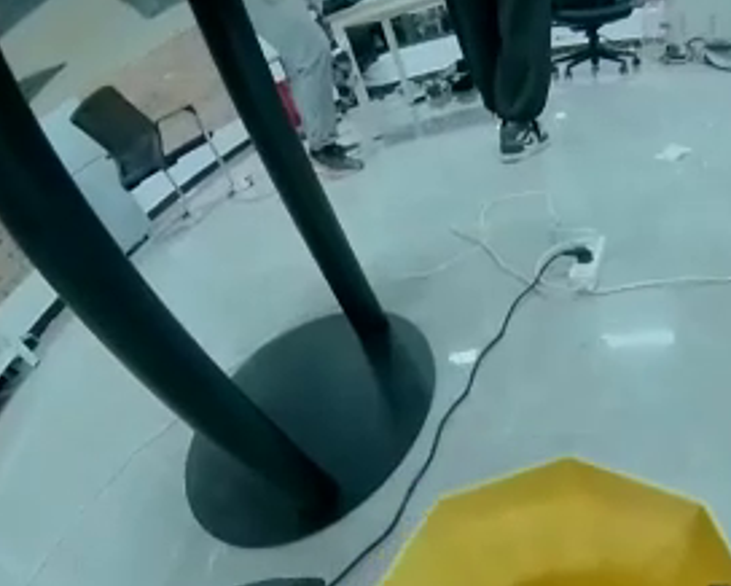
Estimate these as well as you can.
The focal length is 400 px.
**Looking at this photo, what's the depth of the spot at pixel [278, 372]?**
37.5 in.

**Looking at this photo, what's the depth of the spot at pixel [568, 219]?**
39.1 in.

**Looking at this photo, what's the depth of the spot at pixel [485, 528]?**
9.5 in.

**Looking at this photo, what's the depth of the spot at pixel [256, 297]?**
52.9 in.

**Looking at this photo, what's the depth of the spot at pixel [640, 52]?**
117.9 in.

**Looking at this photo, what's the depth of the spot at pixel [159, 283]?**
79.8 in.

